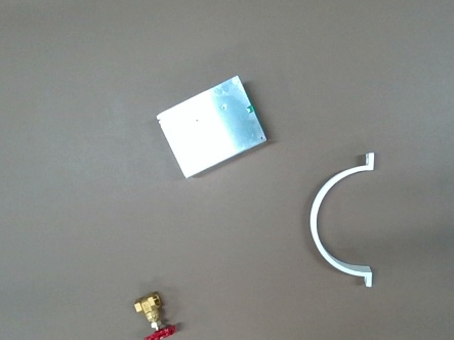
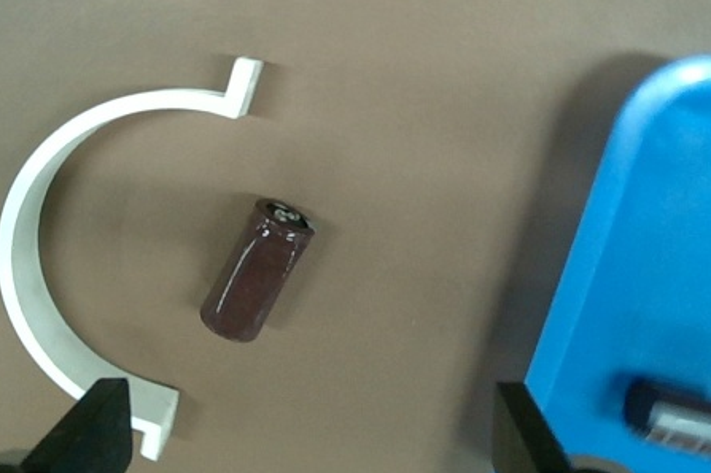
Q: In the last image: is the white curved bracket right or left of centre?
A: left
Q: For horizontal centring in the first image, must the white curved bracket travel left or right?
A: left
